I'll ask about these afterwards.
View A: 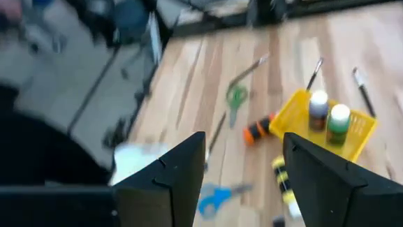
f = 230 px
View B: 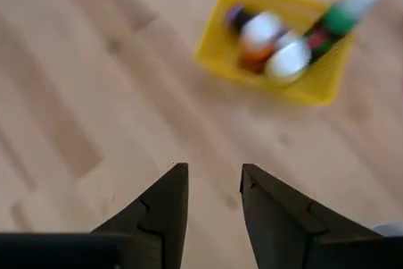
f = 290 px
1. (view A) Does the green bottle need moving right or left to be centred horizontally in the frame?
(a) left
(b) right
(a) left
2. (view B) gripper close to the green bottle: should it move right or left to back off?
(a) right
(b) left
(b) left
